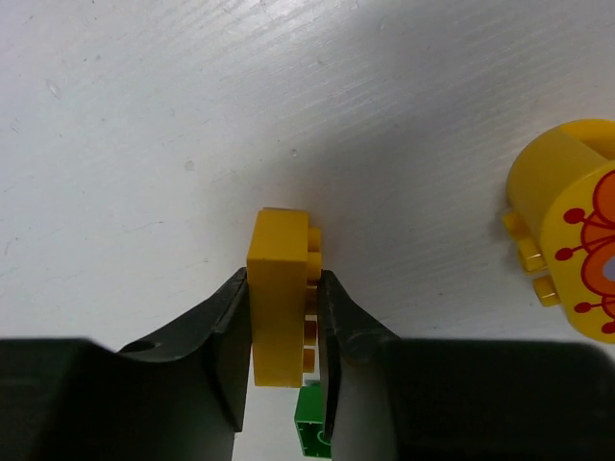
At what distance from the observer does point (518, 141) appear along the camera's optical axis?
0.118m

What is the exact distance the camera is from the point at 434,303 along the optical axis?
0.156m

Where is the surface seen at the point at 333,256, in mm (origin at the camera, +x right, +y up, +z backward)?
(14, -9, -153)

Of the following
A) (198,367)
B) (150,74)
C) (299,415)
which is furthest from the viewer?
(299,415)

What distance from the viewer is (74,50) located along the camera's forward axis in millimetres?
127

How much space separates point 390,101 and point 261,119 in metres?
0.043

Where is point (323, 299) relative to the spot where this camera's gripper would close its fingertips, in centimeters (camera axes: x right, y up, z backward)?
(1.2, -0.3, 3.4)

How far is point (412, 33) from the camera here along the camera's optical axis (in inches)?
4.23

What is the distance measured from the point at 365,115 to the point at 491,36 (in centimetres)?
4.1

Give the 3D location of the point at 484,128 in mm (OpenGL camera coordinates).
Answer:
(58, 33, -117)

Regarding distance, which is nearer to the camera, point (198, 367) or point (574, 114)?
point (198, 367)

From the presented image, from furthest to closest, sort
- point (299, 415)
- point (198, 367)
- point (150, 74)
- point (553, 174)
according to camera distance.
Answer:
point (299, 415) > point (150, 74) > point (553, 174) > point (198, 367)

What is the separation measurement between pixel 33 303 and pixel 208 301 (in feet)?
0.505

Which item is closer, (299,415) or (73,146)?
(73,146)

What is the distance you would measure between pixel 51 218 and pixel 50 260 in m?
0.027

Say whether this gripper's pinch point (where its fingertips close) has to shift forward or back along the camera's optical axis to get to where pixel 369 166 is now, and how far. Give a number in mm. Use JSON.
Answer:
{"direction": "back", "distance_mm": 19}

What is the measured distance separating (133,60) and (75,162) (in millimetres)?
52

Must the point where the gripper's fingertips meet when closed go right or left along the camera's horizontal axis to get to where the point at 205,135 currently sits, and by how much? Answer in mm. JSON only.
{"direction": "left", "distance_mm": 29}

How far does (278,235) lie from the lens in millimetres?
131

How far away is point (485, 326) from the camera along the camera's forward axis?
0.158 meters

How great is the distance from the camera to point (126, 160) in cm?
14.6

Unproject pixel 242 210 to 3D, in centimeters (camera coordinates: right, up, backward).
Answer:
(-2.3, 0.9, -14.9)

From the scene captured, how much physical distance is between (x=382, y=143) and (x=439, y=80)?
0.025m

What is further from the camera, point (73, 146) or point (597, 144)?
point (73, 146)

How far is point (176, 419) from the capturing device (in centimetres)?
6.1

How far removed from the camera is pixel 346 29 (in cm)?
11.0

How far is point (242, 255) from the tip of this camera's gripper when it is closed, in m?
0.023
